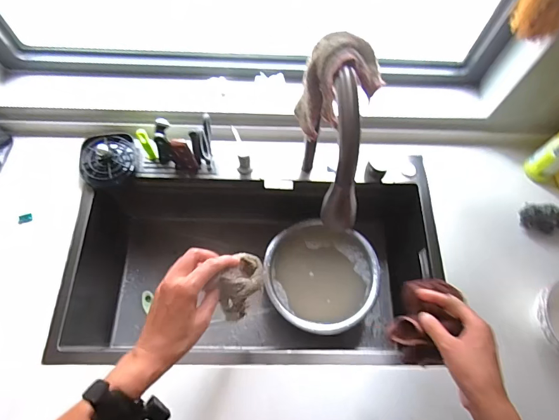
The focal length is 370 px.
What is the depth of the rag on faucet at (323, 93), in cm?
49.5
